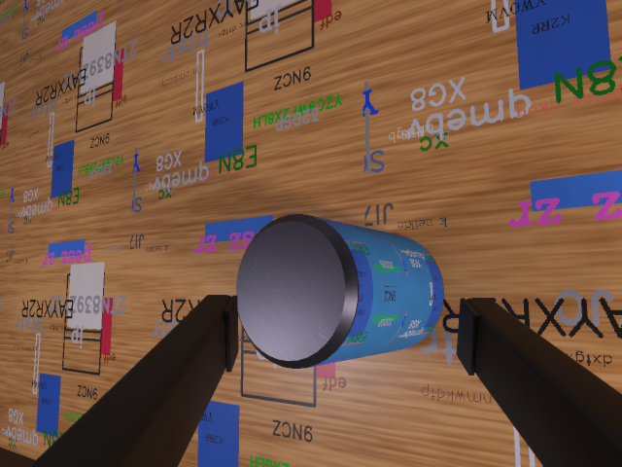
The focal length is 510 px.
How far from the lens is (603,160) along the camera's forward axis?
0.266m

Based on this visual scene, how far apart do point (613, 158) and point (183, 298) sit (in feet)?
1.120

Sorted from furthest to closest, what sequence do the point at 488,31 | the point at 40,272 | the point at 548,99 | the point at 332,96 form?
the point at 40,272 > the point at 332,96 > the point at 488,31 > the point at 548,99

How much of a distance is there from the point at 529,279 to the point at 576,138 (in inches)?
3.18

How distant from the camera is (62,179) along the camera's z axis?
1.938ft

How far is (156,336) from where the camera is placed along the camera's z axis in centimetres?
46.3

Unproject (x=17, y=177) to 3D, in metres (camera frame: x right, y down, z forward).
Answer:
(-0.384, -0.073, 0.660)

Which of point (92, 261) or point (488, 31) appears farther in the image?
point (92, 261)

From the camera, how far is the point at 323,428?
0.349m

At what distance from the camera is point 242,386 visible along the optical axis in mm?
396

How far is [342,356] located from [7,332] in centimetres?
56.1

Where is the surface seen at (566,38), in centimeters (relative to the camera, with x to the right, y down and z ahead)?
(14.3, -10.9, 28.2)

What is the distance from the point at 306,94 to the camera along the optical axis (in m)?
0.388

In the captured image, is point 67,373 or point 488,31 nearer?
point 488,31

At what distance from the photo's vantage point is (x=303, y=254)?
237 mm

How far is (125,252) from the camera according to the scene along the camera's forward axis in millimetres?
504

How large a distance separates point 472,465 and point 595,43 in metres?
0.244

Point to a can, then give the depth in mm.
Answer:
(334, 292), 225 mm
